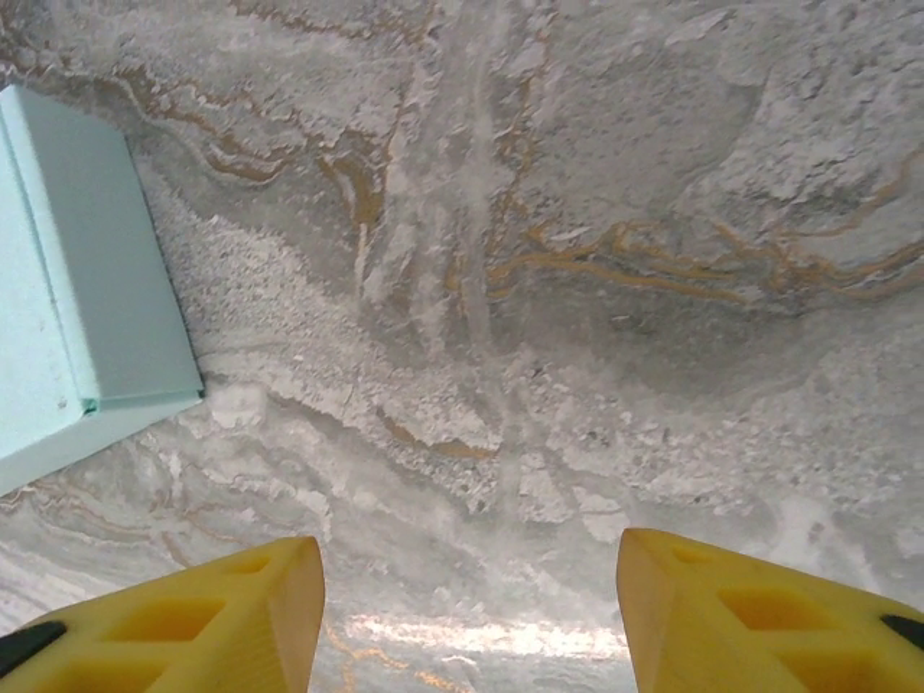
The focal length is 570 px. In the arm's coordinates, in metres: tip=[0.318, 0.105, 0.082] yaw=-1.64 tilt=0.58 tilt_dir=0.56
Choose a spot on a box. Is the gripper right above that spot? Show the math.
Box: pixel (97, 364)
Going straight down, the gripper lands at: (556, 478)
Error right in the image ≈ -0.125 m
Error up in the image ≈ 0.033 m
Image right, in the arm's axes = (cos(yaw), sin(yaw)) = (cos(-1.64), sin(-1.64)) = (-0.069, -0.998)
Image up, in the arm's axes = (-sin(yaw), cos(yaw)) = (0.998, -0.069)
Move = error right × image right + error up × image up = -0.125 × (-0.069, -0.998) + 0.033 × (0.998, -0.069) = (0.042, 0.122) m
Target = tip + move = (0.318, 0.105) + (0.042, 0.122) = (0.360, 0.227) m
Length of the move = √(0.042² + 0.122²) = 0.129 m
Lined up (within 0.02 m)? 0.129 ≥ 0.02, so no
